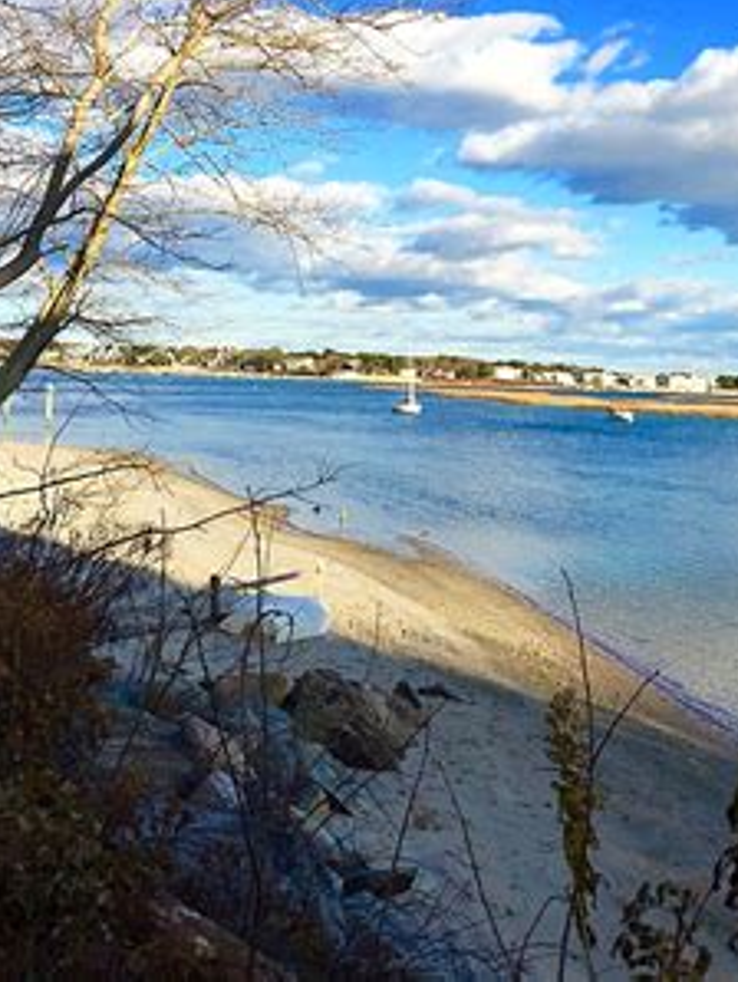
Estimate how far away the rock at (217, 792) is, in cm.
618.0
